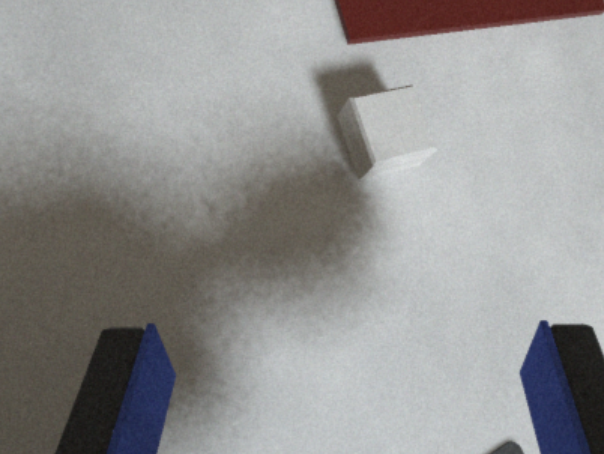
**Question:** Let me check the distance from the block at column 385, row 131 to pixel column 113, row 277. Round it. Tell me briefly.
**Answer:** About 8 centimeters, straight-line.

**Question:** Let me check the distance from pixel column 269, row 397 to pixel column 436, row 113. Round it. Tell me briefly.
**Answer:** About 10 centimeters, straight-line.

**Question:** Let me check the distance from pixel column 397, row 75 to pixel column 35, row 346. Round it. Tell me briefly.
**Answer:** About 12 centimeters, straight-line.

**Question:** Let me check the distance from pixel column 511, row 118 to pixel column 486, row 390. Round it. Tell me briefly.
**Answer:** About 9 centimeters, straight-line.

